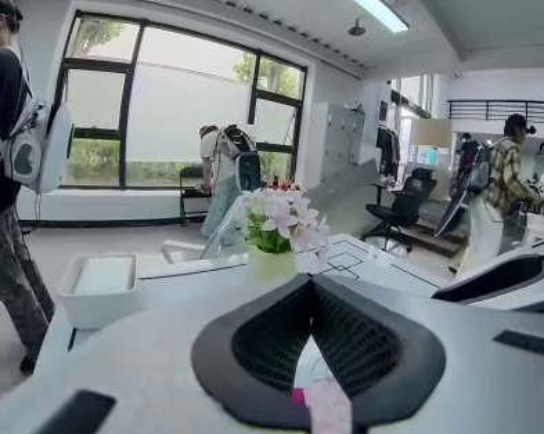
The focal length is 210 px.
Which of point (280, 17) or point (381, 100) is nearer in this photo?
point (280, 17)

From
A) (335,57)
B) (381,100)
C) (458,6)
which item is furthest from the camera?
(381,100)

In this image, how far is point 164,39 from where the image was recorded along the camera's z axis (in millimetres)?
2011

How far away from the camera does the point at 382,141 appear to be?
3.567m

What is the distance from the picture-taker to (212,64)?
95.38 inches

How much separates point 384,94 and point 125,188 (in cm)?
520.2

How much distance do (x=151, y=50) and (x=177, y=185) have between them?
72.70 inches

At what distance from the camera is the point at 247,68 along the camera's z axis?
263.6 cm

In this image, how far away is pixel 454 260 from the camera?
1.956 metres

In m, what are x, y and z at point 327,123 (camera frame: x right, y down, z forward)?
(0.795, -1.362, 2.769)

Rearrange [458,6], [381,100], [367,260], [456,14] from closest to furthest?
[367,260], [458,6], [456,14], [381,100]

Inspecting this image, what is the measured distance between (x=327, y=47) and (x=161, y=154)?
121.23 inches

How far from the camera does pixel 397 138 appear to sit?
12.210 ft

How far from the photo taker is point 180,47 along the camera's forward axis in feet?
7.071

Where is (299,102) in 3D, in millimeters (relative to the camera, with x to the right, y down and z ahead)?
(435, -1948, 3196)

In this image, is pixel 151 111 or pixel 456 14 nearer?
pixel 456 14

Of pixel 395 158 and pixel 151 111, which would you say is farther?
pixel 395 158

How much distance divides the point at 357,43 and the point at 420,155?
3035 millimetres

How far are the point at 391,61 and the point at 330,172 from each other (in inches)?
93.23

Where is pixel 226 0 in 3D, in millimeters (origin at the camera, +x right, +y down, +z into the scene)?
(-702, -2591, 1735)

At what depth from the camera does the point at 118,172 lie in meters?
2.397

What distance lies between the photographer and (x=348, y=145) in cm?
311.5

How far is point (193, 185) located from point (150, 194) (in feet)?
1.800
